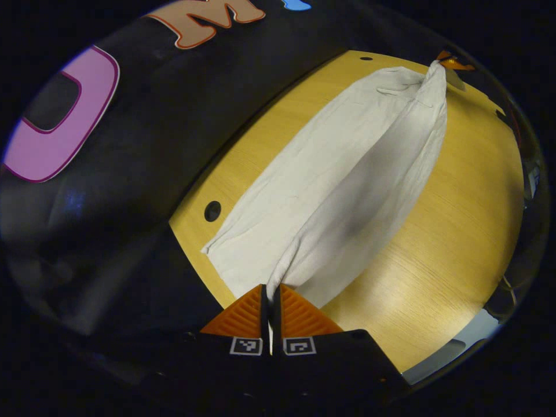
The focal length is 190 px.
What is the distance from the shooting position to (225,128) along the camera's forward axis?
43.1 cm

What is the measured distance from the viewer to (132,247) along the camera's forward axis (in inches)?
15.03

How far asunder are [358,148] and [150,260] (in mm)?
611

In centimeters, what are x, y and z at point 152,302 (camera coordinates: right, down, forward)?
(-37.8, 32.3, 39.7)

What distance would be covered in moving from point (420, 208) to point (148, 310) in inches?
28.75

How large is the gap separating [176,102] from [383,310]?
1.882 feet

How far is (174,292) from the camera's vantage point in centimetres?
46.5

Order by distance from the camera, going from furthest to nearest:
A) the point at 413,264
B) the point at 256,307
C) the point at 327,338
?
the point at 413,264, the point at 256,307, the point at 327,338

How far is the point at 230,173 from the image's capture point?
43.9 centimetres

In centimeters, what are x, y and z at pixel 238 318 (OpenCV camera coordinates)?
(-2.2, 7.4, 9.0)

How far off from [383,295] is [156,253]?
57.1 cm

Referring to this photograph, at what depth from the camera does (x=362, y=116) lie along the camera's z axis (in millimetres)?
320

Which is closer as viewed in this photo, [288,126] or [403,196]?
[403,196]

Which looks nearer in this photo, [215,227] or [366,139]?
[366,139]

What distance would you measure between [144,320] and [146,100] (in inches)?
25.76

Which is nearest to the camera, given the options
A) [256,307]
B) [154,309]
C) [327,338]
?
[327,338]

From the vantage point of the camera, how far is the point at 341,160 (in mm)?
314

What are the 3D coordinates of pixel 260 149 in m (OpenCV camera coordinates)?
(-0.041, -0.164, 0.429)

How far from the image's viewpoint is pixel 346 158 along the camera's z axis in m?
0.310

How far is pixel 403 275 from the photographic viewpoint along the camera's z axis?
0.738ft

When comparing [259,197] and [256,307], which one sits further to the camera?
[259,197]

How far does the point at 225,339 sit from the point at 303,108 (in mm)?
529

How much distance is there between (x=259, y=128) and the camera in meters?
0.456
